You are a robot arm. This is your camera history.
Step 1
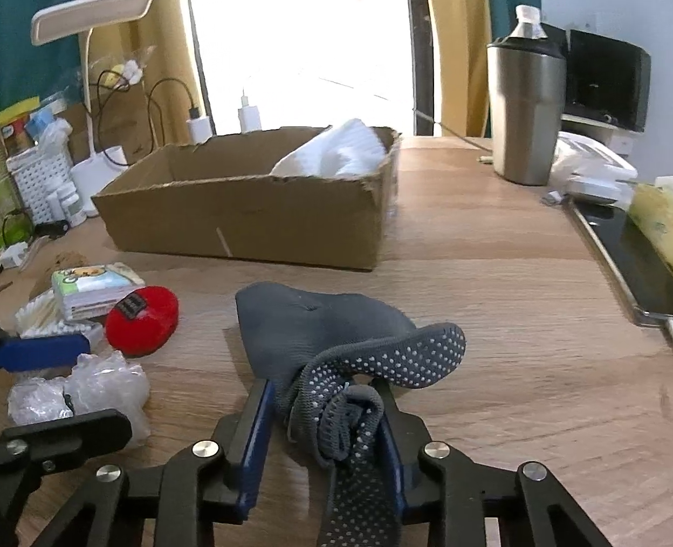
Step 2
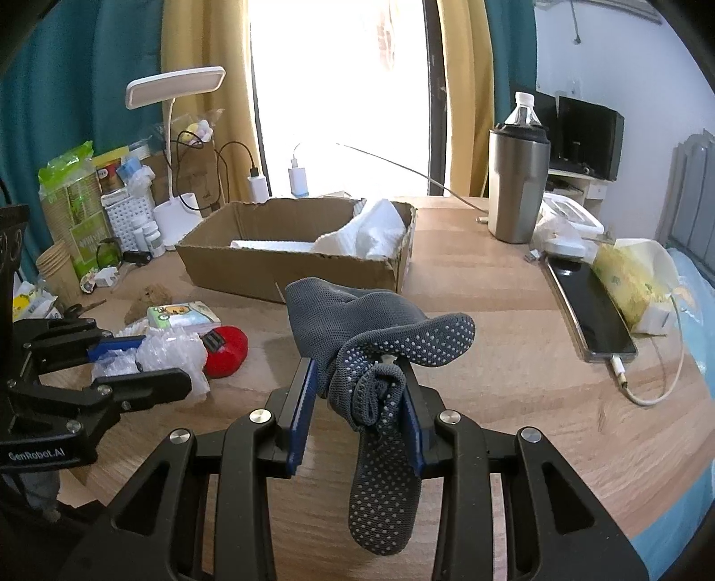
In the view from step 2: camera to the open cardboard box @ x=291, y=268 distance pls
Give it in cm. Its depth is about 23.5 centimeters.
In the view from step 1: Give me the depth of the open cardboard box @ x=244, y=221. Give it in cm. The open cardboard box @ x=244, y=221 sits about 21.6 centimeters away.
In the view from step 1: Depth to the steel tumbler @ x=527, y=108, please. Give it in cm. Its depth is about 26.8 centimeters.
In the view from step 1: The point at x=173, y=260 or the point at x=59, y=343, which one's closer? The point at x=59, y=343 is closer to the camera.
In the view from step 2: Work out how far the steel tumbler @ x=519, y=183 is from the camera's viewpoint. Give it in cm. It's roughly 28.7 centimeters from the lens.
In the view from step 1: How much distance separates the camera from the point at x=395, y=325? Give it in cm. Somewhere near 14.2 centimeters.
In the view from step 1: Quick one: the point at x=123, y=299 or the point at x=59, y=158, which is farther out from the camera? The point at x=59, y=158 is further.
